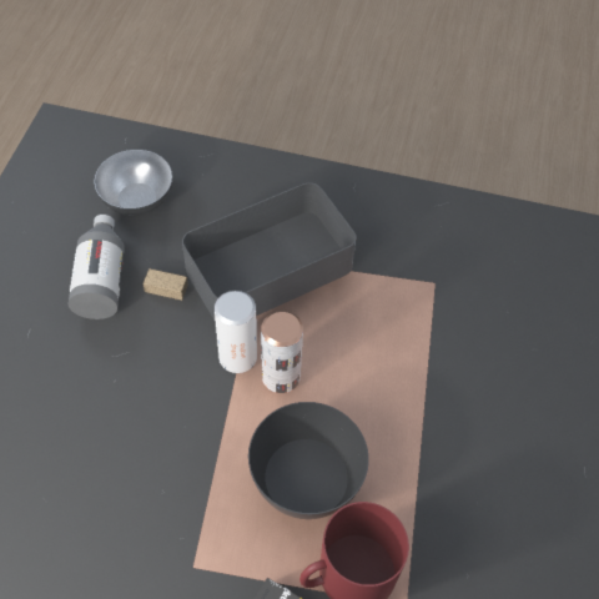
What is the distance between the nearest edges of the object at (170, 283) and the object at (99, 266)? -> ~3.3 cm
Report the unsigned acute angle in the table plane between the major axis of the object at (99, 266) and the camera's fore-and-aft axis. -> ~3 degrees
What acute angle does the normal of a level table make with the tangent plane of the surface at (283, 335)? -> ~89 degrees
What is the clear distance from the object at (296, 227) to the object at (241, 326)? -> ~2.6 cm
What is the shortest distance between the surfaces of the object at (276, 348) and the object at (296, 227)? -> ~7.9 cm
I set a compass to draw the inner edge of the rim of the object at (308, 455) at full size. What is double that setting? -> ~14.4 cm
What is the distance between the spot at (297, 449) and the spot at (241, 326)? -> ~18.2 cm
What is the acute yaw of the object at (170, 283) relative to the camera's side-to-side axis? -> ~14 degrees
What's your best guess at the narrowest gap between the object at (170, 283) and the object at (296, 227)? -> ~0.7 cm
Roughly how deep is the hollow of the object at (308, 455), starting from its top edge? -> ~6.9 cm
